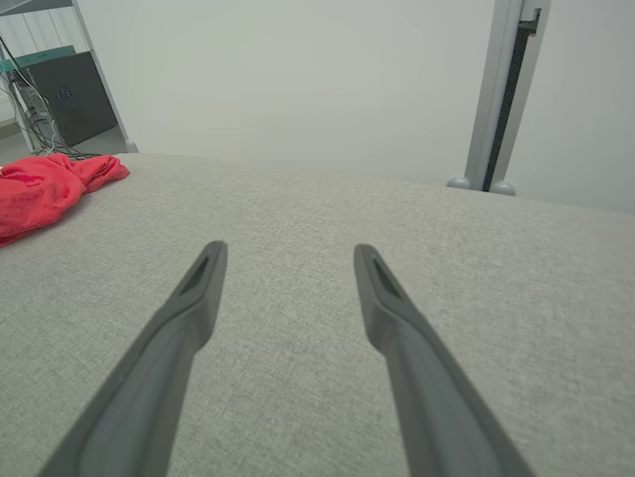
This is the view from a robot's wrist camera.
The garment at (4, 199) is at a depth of 274 mm.
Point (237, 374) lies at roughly 166 mm from the camera.
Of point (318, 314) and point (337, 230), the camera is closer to point (318, 314).
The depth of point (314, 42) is 571 mm.
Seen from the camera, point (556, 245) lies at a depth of 243 mm.
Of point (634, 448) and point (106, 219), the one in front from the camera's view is point (634, 448).
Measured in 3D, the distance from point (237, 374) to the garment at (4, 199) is 294 mm.
